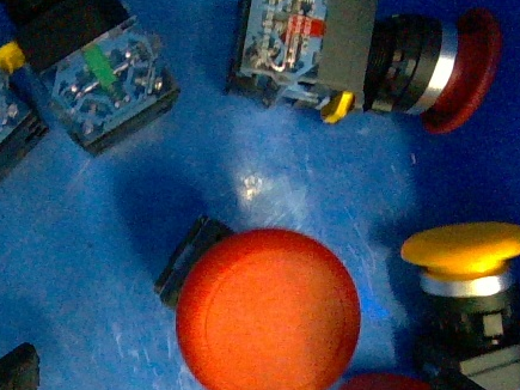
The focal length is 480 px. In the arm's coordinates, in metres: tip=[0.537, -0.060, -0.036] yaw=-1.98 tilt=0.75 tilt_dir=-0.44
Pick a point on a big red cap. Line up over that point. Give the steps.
Big red cap: at (268, 318)
Where the gripper would land: (231, 366)
Gap right in the picture ~ 0.006 m
Gap up in the picture ~ 0.008 m
Picture right, in the arm's axes = (cos(yaw), sin(yaw)) = (cos(-1.98), sin(-1.98)) = (-0.398, -0.917)
Picture up, in the arm's axes = (-sin(yaw), cos(yaw)) = (0.917, -0.398)
Move = gap right * picture right + gap up * picture up = 0.006 * (-0.398, -0.917) + 0.008 * (0.917, -0.398) = (0.005, -0.009) m
Goal = tip + move = (0.537, -0.060) + (0.005, -0.009) = (0.542, -0.069) m
Distance to move = sqrt(0.005**2 + (-0.009)**2) = 0.010 m
Lined up to begin with (within 0.02 m)? 0.010 < 0.02, so yes
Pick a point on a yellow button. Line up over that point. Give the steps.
Yellow button: at (469, 250)
Where the gripper would land: (231, 366)
Gap right in the picture ~ 0.078 m
Gap up in the picture ~ 0.036 m
Picture right, in the arm's axes = (cos(yaw), sin(yaw)) = (cos(-1.98), sin(-1.98)) = (-0.398, -0.917)
Picture up, in the arm's axes = (-sin(yaw), cos(yaw)) = (0.917, -0.398)
Move = gap right * picture right + gap up * picture up = 0.078 * (-0.398, -0.917) + 0.036 * (0.917, -0.398) = (0.002, -0.086) m
Goal = tip + move = (0.537, -0.060) + (0.002, -0.086) = (0.539, -0.146) m
Distance to move = sqrt(0.002**2 + (-0.086)**2) = 0.086 m
Lined up to begin with (within 0.02 m)? 0.086 >= 0.02, so no
